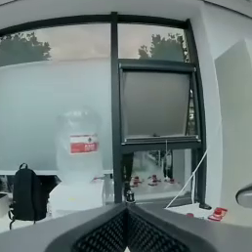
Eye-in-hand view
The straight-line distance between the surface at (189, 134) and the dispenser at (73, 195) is 1.4 m.
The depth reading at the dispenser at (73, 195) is 0.7 m.
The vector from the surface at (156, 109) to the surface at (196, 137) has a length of 0.5 m.
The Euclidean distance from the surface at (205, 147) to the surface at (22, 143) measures 1.9 m.
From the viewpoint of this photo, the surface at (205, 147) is 1.4 m away.
